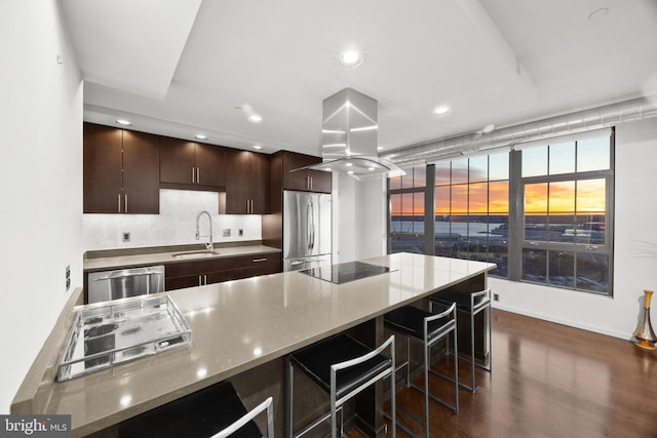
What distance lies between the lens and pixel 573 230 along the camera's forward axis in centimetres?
324

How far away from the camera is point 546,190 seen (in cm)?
341

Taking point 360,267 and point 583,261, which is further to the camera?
point 583,261

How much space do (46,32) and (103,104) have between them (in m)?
1.86

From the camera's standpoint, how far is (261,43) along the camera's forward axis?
1.58 m

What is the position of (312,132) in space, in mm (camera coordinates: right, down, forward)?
(-207, -1124, 3311)

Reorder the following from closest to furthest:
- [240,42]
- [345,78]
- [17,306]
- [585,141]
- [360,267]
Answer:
1. [17,306]
2. [240,42]
3. [345,78]
4. [360,267]
5. [585,141]

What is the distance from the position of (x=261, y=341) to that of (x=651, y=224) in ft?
13.4

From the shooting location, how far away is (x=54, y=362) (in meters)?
0.82

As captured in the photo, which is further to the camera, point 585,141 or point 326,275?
point 585,141

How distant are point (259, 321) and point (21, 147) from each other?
3.34 feet

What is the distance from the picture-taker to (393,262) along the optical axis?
276 centimetres

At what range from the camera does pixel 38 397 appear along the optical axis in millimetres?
664

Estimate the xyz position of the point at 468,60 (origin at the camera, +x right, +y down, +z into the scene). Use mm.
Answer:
(962, -1093, 1744)

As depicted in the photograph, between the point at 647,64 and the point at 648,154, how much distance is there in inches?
54.7

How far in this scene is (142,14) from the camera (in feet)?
3.92

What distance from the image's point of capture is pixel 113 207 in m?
2.94

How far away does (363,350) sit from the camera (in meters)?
1.39

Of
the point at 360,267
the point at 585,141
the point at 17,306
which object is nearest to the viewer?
the point at 17,306

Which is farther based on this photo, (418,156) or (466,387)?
(418,156)

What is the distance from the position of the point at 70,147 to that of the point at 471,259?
4.72 m

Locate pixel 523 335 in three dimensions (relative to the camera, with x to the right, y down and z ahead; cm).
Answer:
(225, 135, 293)

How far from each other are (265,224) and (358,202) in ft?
7.27
